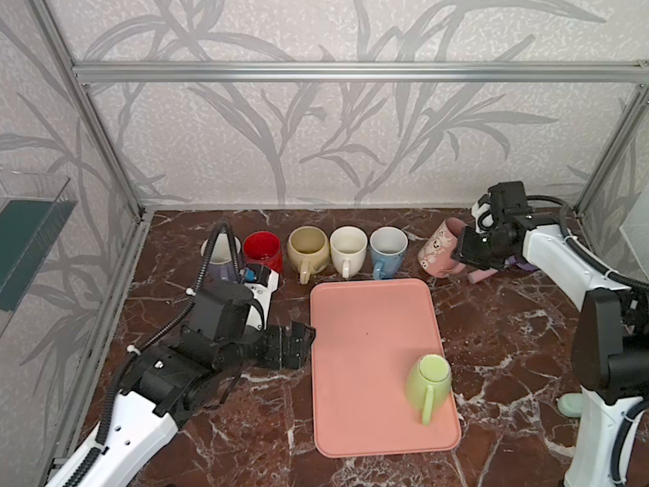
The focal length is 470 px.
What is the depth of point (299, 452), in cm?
84.8
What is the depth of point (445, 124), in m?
1.098
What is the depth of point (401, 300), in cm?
105.8
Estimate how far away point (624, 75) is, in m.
0.965
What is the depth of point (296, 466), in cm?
83.2
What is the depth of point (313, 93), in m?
1.034
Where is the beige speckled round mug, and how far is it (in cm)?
(305, 246), 110.6 cm
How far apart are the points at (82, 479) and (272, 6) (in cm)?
81.8
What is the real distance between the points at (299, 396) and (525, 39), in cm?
84.4
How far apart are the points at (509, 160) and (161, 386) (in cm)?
99.2
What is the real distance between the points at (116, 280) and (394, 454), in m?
0.775
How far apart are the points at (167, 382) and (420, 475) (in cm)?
52.7
